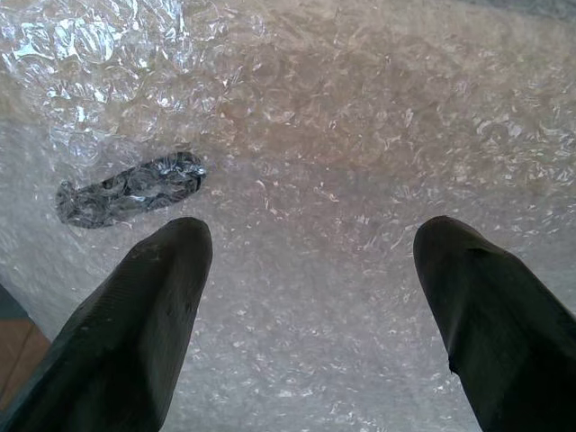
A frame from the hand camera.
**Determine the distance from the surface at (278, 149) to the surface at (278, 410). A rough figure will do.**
0.16 m or so.

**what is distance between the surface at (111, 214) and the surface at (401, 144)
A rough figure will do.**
Roughly 0.11 m in a straight line.

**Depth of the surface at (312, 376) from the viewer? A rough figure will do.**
0.19 m, roughly.

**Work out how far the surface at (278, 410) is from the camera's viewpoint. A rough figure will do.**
About 0.21 m.

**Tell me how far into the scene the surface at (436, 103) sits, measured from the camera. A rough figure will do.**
0.11 m, roughly.

